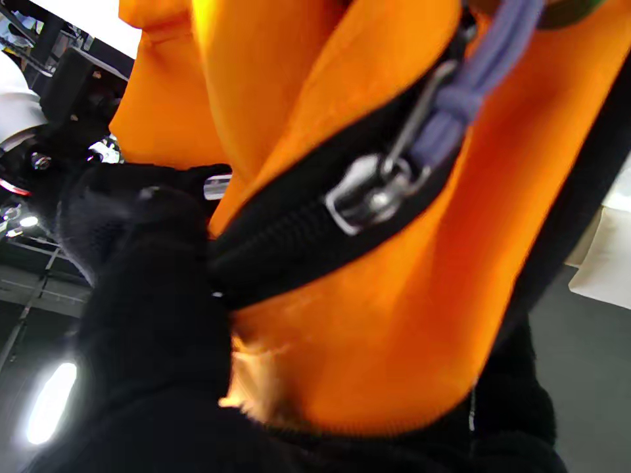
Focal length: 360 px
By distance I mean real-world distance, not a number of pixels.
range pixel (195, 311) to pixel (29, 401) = 3871mm
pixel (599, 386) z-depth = 446mm
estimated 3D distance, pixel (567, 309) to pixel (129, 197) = 600mm
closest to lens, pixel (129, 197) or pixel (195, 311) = pixel (195, 311)
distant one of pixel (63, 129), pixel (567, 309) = pixel (567, 309)
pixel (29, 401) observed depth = 2918mm
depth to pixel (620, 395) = 427mm
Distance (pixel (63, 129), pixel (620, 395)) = 634mm
